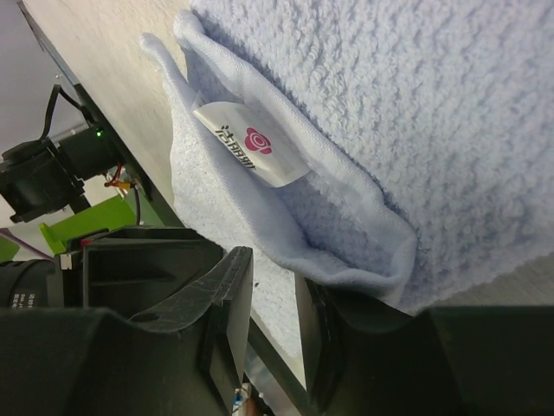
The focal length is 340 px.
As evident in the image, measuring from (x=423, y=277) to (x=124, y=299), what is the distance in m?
0.181

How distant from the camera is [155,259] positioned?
8.29 inches

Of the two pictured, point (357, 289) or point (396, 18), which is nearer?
point (396, 18)

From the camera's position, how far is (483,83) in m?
0.057

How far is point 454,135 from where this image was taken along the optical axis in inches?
2.61

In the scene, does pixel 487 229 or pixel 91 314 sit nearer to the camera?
pixel 91 314

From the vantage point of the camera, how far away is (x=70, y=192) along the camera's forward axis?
1.461ft

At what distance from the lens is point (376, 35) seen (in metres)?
0.068

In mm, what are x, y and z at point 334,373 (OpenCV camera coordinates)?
(11, 29, 60)

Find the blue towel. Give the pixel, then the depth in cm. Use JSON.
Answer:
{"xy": [345, 250], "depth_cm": 11.1}

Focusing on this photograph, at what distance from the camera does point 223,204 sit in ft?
0.533

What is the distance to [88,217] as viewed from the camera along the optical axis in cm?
118.3

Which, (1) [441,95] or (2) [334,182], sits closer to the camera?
(1) [441,95]

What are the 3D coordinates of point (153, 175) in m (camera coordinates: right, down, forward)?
(-0.138, -0.035, 0.385)

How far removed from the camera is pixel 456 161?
0.069 m

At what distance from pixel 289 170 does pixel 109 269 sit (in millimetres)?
156

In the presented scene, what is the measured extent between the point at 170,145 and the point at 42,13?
32.7cm

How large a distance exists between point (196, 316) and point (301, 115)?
6.1cm
